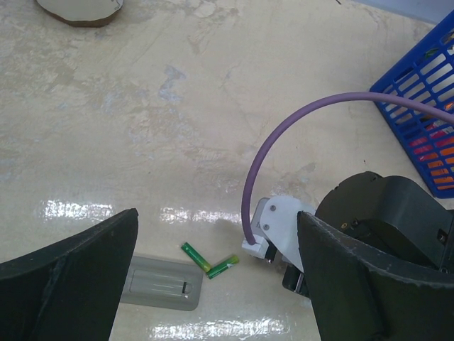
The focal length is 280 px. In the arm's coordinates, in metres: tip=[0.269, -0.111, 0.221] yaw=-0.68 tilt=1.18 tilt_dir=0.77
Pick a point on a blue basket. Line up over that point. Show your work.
Blue basket: at (421, 77)
Spot straight below the gripper: (177, 244)
Gap right in the image: about 0.331 m
Gap up in the image: about 0.234 m
Image right, in the arm's axes = (cos(yaw), sin(yaw)) = (cos(-0.68), sin(-0.68)) = (0.778, -0.629)
Image up, in the arm's axes = (-sin(yaw), cos(yaw)) = (0.629, 0.778)
Move = gap right * image right + gap up * image up = 0.331 * (0.778, -0.629) + 0.234 * (0.629, 0.778) = (0.405, -0.026) m
Goal = tip + move = (0.269, -0.111) + (0.405, -0.026) = (0.674, -0.137) m
Distance to move = sqrt(0.405^2 + (-0.026)^2) = 0.406 m
Already lined up (within 0.02 m)? 0.406 >= 0.02, so no
